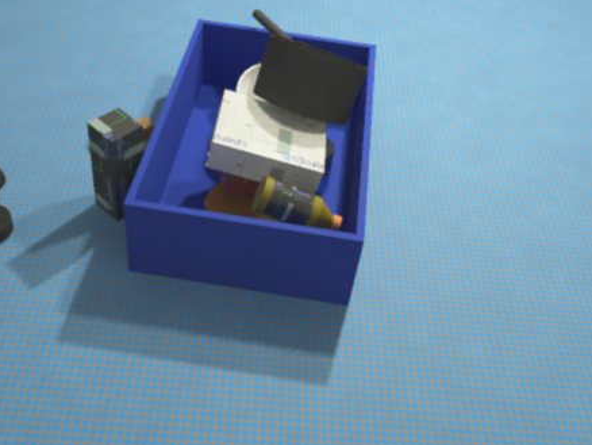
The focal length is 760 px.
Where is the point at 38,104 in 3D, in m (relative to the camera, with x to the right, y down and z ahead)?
(-0.574, -0.262, 1.661)

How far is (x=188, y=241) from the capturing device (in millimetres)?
1288

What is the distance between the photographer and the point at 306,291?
134.6cm

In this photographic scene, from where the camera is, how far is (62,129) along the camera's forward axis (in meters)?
1.612

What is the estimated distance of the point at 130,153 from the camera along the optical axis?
1354 millimetres

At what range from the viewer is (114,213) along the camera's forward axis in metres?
1.431

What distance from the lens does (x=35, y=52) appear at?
1798 millimetres

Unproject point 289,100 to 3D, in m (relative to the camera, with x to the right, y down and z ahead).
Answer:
(-0.011, -0.224, 1.380)

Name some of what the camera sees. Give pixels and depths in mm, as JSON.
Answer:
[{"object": "pot", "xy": [306, 77], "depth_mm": 1363}, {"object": "box", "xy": [268, 142], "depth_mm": 1350}, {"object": "bottle", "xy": [292, 206], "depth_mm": 1316}]

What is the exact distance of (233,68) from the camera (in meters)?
1.729

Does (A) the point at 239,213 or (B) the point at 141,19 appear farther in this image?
(B) the point at 141,19

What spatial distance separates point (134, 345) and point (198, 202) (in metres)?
0.351

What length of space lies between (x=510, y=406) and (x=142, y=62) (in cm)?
114.0

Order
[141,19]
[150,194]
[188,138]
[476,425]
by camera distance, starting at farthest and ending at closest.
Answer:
[141,19]
[188,138]
[150,194]
[476,425]

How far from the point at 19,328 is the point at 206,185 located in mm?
464

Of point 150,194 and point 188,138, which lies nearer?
point 150,194

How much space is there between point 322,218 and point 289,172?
0.100 metres

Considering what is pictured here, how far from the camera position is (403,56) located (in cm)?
195.1
